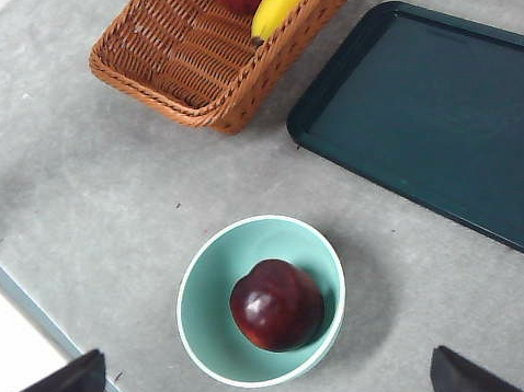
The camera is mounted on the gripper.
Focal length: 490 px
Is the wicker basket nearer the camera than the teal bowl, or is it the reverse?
the teal bowl

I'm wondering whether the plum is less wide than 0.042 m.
nope

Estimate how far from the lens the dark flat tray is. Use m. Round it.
0.39 m

